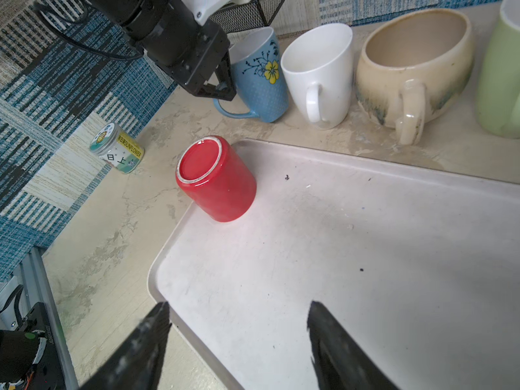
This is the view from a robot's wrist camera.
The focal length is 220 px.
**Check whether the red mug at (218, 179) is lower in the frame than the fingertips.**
No

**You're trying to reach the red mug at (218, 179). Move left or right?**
Left

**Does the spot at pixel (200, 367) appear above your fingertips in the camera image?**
No

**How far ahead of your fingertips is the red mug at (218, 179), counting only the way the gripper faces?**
186 millimeters

